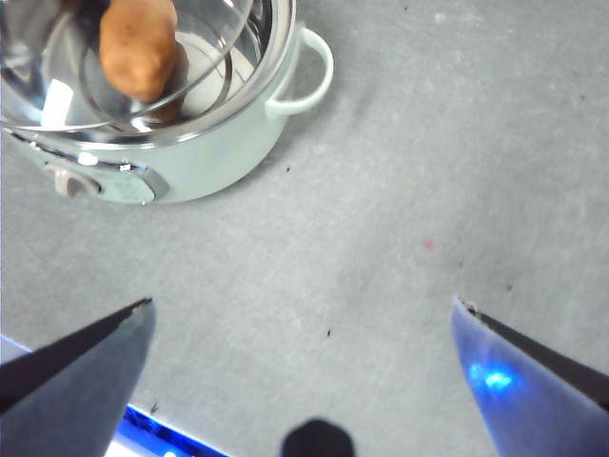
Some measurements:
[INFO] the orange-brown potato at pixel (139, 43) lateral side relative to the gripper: left
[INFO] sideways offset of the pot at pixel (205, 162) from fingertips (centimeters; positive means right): -8.1
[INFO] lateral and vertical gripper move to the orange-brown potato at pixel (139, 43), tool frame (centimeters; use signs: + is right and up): (-13.0, 8.4)
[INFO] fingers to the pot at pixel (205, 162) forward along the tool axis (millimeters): 209
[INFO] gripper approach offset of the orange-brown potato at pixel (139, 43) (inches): 9.5
